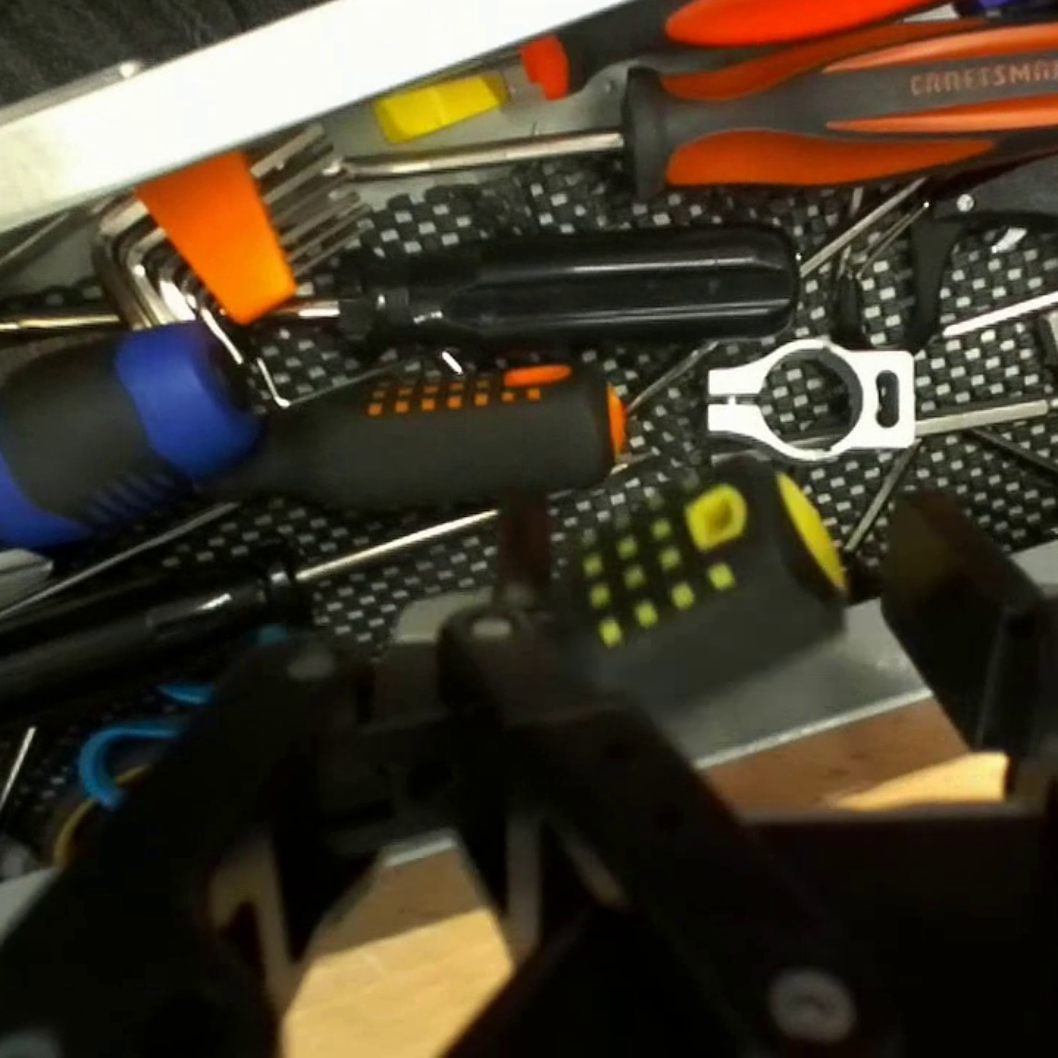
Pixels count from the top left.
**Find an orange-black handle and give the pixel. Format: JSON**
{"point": [468, 426]}

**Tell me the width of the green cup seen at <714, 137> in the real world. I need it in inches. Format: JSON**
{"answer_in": null}

